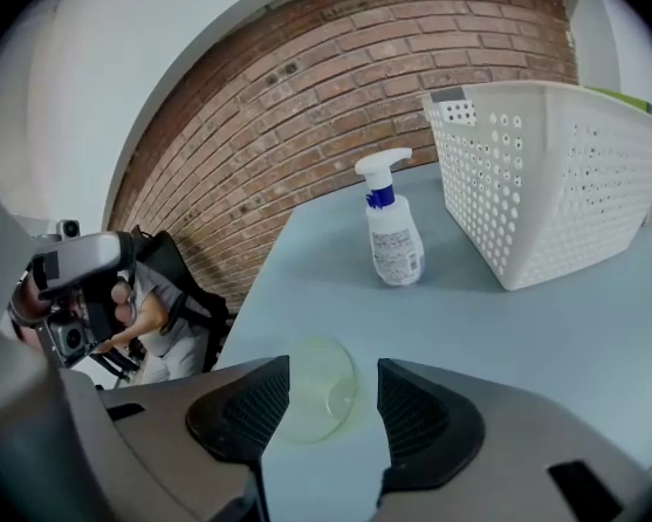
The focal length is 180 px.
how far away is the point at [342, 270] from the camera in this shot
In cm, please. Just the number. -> 31.8
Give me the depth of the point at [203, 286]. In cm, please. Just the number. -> 132.3
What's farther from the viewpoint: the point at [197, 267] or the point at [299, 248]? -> point at [197, 267]
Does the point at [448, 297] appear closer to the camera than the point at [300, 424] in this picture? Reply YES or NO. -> NO
